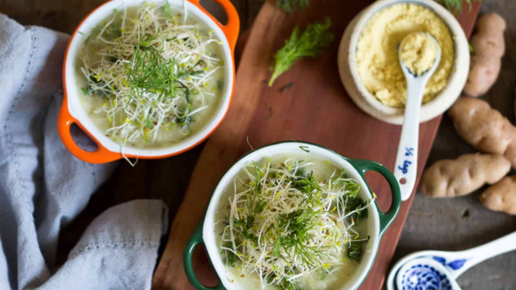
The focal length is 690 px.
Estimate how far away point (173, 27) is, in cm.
48.4
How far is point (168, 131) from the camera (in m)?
0.498
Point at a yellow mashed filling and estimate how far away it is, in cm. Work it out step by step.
Pixel: (387, 56)
Endpoints: (373, 95), (427, 8)
Size in pixels = √((427 − 373)² + (95 − 8)²) = 102 px
Real size ≈ 7.6 cm
Depth = focal length × real size / size in pixels = 690 × 7.6 / 102 = 51.4 cm
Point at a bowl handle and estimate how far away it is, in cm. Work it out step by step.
Pixel: (392, 184)
Endpoints: (369, 160), (393, 219)
Size in pixels = √((393 − 369)² + (219 − 160)²) = 64 px
Real size ≈ 4.3 cm
Depth = focal length × real size / size in pixels = 690 × 4.3 / 64 = 46.4 cm
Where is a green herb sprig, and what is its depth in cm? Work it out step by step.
Pixel: (301, 47)
Endpoints: (269, 80), (331, 23)
Size in pixels = √((331 − 269)² + (80 − 23)²) = 84 px
Real size ≈ 6.4 cm
Depth = focal length × real size / size in pixels = 690 × 6.4 / 84 = 52.6 cm
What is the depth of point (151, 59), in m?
0.474
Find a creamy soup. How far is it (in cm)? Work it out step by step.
Pixel: (291, 225)
Endpoints: (215, 233), (367, 216)
Size in pixels = √((367 − 215)² + (233 − 216)²) = 153 px
Real size ≈ 10.3 cm
Depth = focal length × real size / size in pixels = 690 × 10.3 / 153 = 46.5 cm
